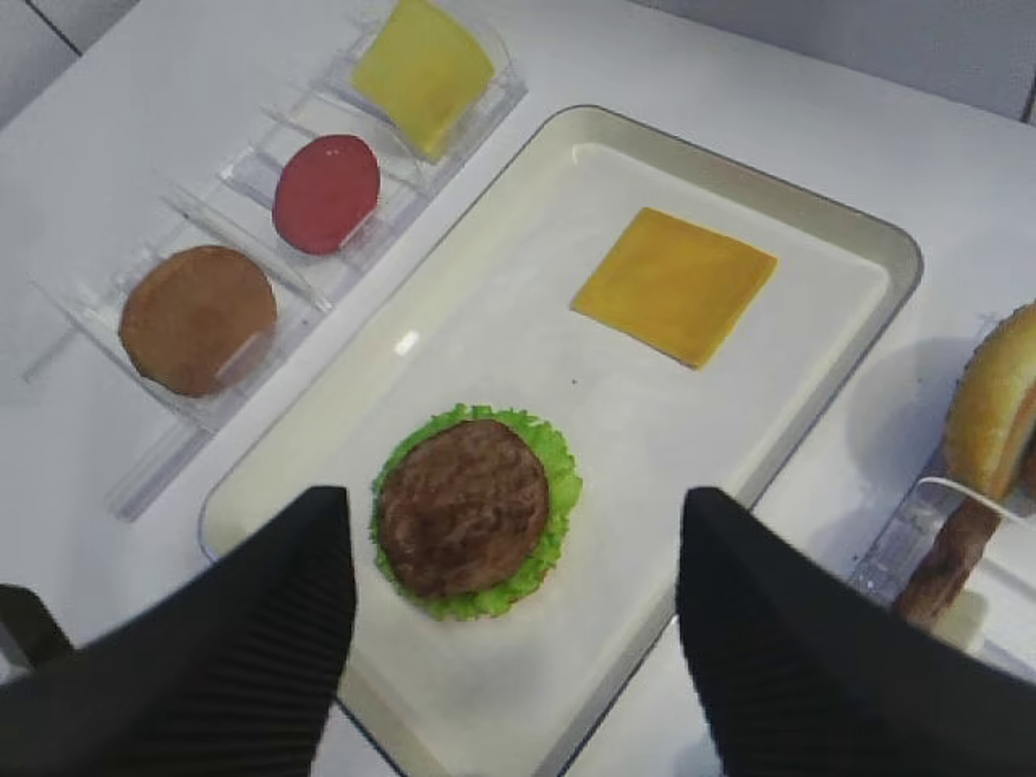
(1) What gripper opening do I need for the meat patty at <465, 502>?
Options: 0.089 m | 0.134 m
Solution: 0.089 m
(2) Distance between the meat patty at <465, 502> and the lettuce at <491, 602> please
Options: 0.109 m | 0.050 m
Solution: 0.050 m
